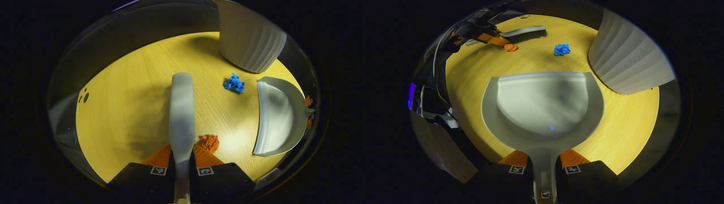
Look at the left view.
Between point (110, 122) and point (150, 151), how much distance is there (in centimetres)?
12.9

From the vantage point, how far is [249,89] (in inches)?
6.40

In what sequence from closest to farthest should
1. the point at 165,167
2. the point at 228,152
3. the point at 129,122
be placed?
the point at 165,167, the point at 228,152, the point at 129,122

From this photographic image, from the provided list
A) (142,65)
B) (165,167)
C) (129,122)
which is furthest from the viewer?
(142,65)

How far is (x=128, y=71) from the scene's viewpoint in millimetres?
220

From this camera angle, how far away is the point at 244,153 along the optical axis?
119 millimetres

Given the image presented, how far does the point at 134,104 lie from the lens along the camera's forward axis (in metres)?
0.179

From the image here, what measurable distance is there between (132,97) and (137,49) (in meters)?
0.256

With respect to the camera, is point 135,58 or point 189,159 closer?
point 189,159

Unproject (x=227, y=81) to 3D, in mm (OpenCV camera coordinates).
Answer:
(102, -55, 174)

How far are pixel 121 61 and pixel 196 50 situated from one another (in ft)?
0.889

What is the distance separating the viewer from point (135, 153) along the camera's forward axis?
5.50 inches

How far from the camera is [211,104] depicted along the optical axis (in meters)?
0.162

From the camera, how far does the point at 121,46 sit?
0.212 metres

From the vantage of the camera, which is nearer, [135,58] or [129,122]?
[129,122]

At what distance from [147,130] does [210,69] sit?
0.201m

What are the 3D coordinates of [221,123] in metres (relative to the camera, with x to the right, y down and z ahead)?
(0.074, 0.041, 0.148)

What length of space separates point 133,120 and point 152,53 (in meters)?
0.232

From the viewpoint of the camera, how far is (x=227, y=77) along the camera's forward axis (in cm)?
17.9

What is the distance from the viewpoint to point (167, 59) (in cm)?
21.4

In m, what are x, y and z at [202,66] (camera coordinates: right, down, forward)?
(0.052, -0.100, 0.195)

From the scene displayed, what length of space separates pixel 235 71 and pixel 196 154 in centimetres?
22.1
